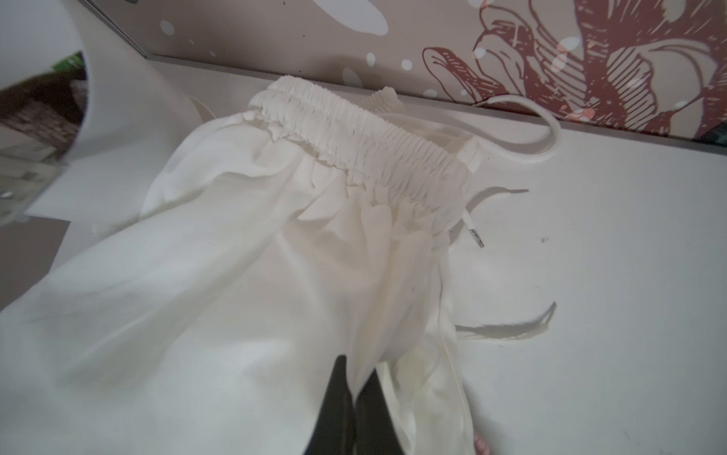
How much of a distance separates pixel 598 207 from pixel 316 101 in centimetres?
20.8

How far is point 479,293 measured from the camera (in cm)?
18.1

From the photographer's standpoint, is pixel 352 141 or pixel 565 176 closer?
pixel 352 141

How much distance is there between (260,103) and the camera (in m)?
0.155

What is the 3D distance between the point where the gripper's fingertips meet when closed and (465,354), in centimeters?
11.2

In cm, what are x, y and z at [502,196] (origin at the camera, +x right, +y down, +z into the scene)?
(10.7, -1.9, 19.2)

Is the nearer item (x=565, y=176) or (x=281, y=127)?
(x=281, y=127)

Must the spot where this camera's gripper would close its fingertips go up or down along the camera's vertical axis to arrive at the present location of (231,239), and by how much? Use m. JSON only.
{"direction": "up", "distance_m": 0.042}

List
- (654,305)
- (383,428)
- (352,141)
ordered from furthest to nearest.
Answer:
(654,305) > (352,141) > (383,428)

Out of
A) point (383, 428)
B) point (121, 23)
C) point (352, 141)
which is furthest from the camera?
point (121, 23)

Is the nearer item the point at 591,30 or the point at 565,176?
the point at 591,30

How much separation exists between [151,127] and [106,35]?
0.144 feet

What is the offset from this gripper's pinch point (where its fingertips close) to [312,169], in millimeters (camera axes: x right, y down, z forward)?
(-28, -80, 54)

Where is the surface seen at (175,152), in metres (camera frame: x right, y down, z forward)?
(-0.113, -0.041, 0.157)

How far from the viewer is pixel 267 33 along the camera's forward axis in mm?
223

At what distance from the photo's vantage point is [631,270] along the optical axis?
0.173 meters

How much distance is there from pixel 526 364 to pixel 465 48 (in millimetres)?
212

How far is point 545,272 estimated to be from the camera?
17.9cm

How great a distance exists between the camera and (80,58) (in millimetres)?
119

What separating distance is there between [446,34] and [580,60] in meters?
0.091

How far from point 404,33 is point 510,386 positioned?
0.801 feet

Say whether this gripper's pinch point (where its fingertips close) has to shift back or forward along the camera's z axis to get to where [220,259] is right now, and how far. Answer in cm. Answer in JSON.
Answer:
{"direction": "forward", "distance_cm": 4.8}

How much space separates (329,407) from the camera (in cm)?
6.9

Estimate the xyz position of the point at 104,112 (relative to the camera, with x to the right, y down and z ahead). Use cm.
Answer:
(-12.8, -5.2, 12.8)

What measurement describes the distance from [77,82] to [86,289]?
10.4 cm

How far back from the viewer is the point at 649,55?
15.9 cm

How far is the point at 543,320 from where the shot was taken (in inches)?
6.80
